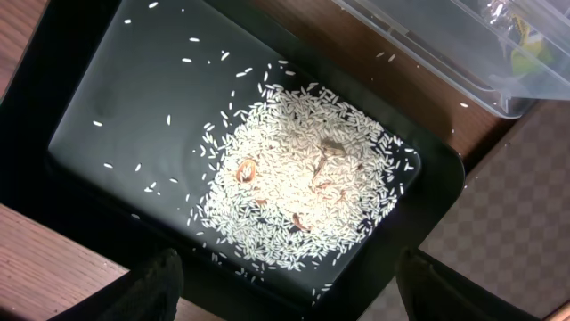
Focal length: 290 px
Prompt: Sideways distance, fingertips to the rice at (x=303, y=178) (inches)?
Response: right: 0.5 inches

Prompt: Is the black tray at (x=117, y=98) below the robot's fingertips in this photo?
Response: no

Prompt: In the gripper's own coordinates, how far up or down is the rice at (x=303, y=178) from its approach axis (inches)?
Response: down: 1.5 inches

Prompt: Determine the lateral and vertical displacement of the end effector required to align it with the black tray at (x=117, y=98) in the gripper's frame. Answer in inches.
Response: left: 4.8 inches; up: 0.9 inches

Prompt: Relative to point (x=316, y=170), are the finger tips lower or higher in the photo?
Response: lower

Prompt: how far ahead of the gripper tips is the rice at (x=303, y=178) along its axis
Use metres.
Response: 0.122 metres

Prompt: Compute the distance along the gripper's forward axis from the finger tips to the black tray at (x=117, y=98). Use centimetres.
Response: 13.4 centimetres

